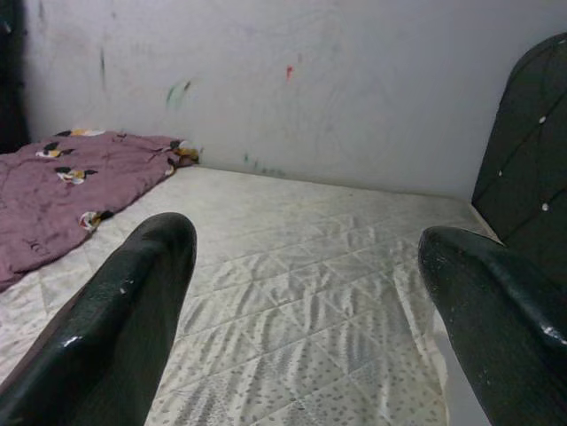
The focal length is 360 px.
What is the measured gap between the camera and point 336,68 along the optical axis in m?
1.230

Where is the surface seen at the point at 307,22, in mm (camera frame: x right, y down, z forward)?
(73, -630, 1194)

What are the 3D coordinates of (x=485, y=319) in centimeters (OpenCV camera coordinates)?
(4.0, 2.1, 7.2)

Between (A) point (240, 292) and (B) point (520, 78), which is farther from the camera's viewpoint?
(B) point (520, 78)

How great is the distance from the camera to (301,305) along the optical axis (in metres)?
0.735

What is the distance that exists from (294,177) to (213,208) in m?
0.410

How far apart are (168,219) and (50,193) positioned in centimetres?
119.4

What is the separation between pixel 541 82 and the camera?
932 millimetres

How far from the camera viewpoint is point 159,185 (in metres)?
1.252

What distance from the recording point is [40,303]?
693 millimetres

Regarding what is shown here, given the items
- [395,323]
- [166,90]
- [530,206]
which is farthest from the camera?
[166,90]

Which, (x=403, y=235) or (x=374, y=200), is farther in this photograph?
(x=374, y=200)

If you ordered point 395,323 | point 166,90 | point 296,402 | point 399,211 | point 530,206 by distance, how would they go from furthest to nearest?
point 166,90, point 399,211, point 530,206, point 395,323, point 296,402

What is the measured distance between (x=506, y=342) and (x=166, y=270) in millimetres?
69

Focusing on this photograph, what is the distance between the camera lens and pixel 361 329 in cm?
68.8

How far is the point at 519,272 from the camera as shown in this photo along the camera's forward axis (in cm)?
7.0

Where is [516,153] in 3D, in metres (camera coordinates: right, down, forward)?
(0.647, -0.168, 1.011)

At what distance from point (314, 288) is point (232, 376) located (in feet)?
0.918

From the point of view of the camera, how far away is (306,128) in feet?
4.363

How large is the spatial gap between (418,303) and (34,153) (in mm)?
1415

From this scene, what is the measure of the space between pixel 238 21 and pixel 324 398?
1.186 metres

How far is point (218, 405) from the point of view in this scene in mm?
523

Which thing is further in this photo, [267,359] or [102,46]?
[102,46]
